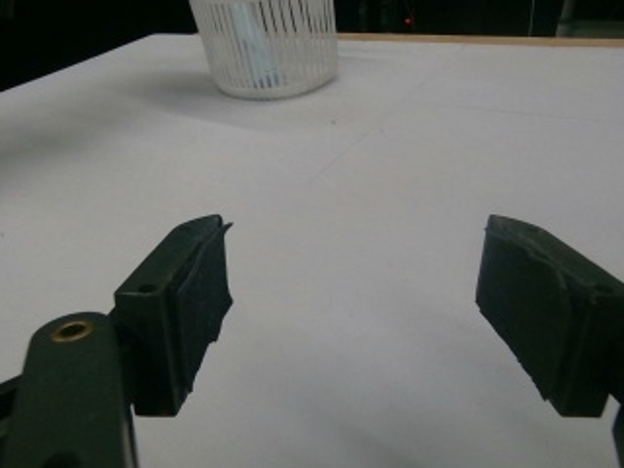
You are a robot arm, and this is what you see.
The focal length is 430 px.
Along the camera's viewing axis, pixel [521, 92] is 31.3 centimeters out.
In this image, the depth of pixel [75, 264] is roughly 23.0 centimeters.
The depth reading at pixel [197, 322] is 8.2 centimeters.
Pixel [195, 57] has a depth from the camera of 53.3 centimeters.
